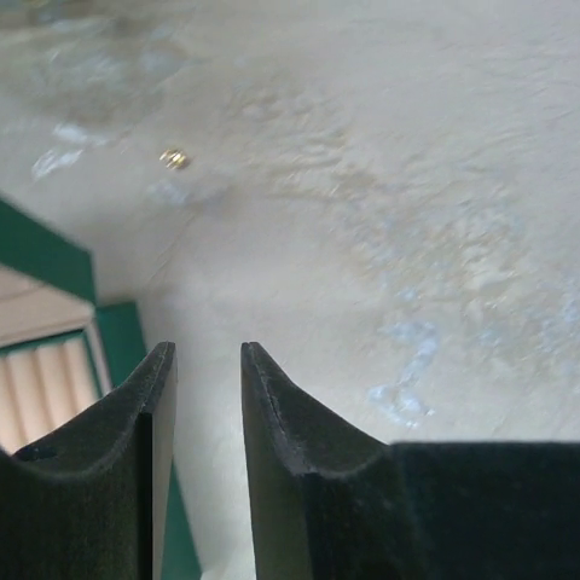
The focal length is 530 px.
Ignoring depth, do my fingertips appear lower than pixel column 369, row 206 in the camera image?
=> Yes.
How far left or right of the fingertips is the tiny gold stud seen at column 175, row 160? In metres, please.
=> To line the gripper up with the tiny gold stud seen at column 175, row 160, it needs to move 0.020 m left.
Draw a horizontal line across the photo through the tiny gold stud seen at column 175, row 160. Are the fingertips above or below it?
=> In the photo, the fingertips are below the tiny gold stud seen at column 175, row 160.
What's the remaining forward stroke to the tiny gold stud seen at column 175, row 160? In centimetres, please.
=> Depth-wise, along the approach, the tiny gold stud seen at column 175, row 160 lies in front of the fingers by 17.1 cm.
